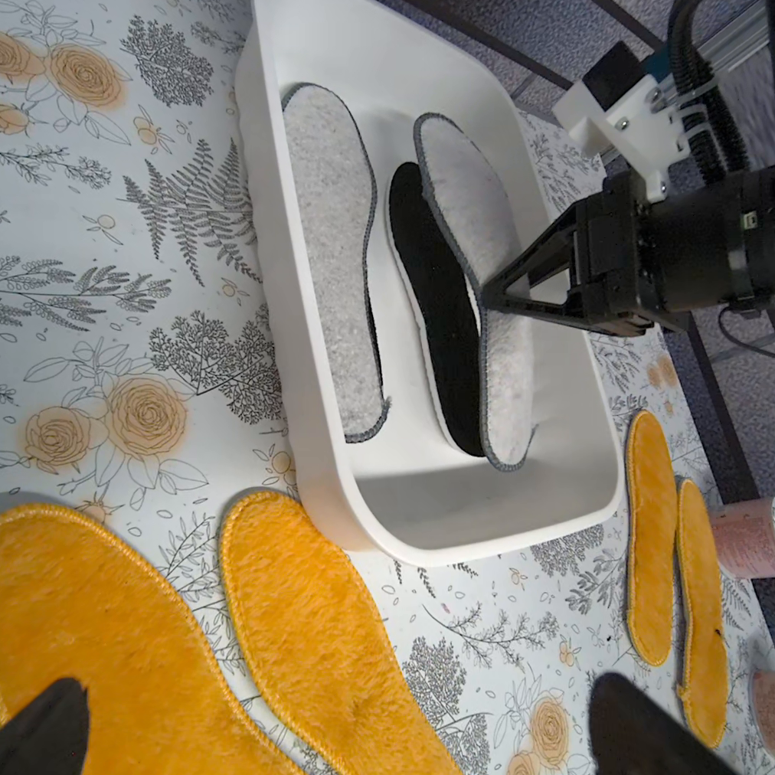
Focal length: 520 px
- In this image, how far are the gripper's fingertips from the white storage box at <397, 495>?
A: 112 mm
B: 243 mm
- B: 243 mm
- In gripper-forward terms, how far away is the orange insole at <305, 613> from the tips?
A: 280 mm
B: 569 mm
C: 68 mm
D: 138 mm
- D: 138 mm
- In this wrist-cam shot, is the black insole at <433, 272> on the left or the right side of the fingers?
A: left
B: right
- B: right
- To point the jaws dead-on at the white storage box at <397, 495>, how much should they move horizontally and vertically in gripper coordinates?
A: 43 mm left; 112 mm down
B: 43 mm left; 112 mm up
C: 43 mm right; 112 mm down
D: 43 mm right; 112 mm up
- C: 43 mm right; 112 mm down
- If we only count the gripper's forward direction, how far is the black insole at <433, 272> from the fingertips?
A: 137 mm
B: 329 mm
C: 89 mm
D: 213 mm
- B: 329 mm
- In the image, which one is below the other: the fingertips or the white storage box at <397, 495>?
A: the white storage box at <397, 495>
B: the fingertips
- B: the fingertips
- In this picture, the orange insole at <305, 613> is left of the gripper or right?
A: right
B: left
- B: left
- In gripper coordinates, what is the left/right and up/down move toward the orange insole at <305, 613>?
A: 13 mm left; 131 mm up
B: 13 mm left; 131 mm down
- B: 13 mm left; 131 mm down
